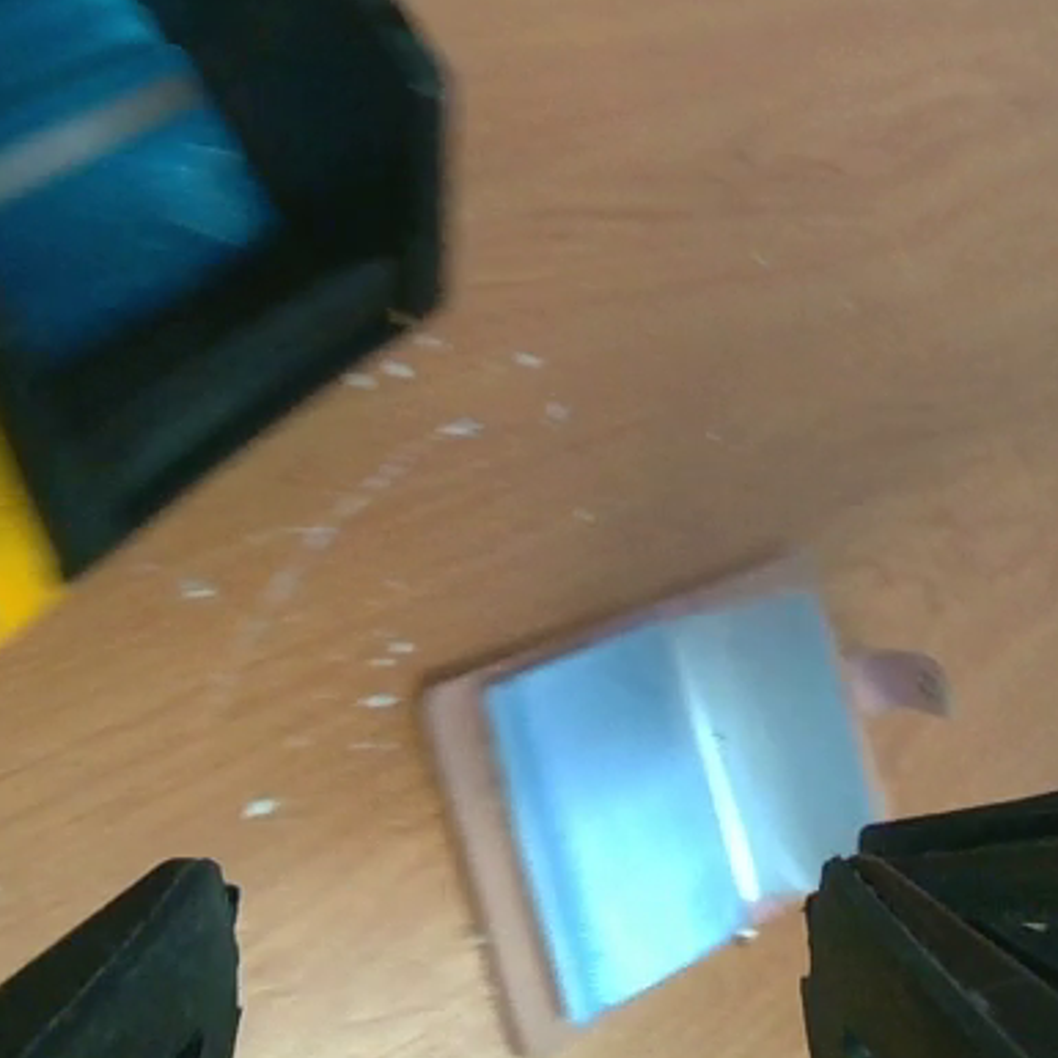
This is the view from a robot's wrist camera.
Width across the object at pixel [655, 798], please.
3.9 inches
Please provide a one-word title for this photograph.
Workspace
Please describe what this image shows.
A blurry close view shows a wood-grain surface with pale marks, a flat item with a shiny blue face and a pinkish-brown border, part of a black container with something blue inside, and dark gripper fingers at the lower edge.
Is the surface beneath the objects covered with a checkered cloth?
No, it is bare wood grain.
